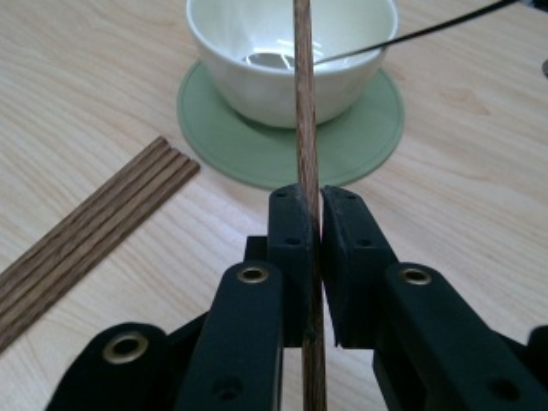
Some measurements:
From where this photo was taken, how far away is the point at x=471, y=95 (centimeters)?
Maybe 28.0 cm.

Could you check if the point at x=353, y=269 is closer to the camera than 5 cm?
no

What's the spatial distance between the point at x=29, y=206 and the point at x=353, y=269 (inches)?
Approximately 8.3 in.

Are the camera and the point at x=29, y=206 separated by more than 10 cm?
yes

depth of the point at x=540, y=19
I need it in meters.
The point at x=540, y=19 sits about 0.341 m away.

